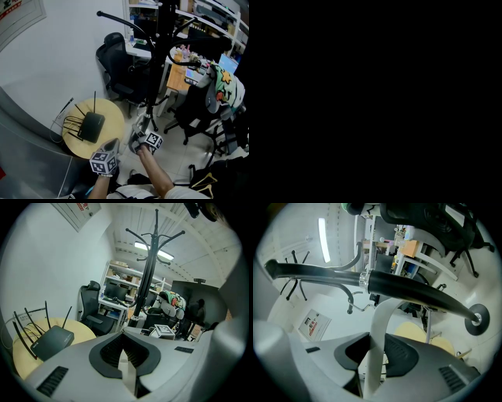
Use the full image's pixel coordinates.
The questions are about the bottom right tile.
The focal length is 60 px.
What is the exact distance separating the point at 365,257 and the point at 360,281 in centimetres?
241.0

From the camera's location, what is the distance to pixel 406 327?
0.393 m

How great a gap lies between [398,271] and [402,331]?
0.984m

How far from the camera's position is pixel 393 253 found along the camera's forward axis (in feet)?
5.133

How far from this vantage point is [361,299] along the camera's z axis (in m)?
1.187

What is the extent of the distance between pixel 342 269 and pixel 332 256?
2.677 metres

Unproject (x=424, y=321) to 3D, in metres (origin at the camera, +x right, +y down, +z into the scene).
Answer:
(0.867, 0.355, 0.886)

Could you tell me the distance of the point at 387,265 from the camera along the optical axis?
3.938ft

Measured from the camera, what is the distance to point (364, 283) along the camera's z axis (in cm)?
11.0

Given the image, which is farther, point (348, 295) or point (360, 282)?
point (348, 295)

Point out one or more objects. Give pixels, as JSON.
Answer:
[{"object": "little metal hook", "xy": [357, 308]}, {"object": "white clothes hanger", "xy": [378, 331]}]

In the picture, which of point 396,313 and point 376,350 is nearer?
point 376,350

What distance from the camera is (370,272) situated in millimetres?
102

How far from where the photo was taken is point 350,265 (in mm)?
133

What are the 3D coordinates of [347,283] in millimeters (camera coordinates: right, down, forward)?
(-68, -43, 125)

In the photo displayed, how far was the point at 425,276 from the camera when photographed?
3.740 feet

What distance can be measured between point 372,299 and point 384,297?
223mm

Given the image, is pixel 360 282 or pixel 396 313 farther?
pixel 396 313
